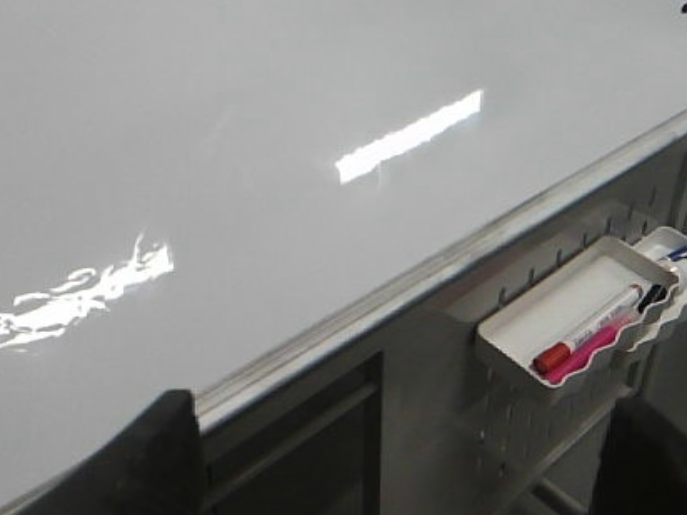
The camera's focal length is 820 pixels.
From where the picture was taken, point (229, 235) is about 44.9 cm away.
Point (429, 399) and point (82, 379) differ in depth, and the closer of them is point (82, 379).
Measured from the camera, point (542, 325) is 69.4 cm away.
The depth gap between point (120, 324) and the farther point (384, 62) is 10.0 cm.
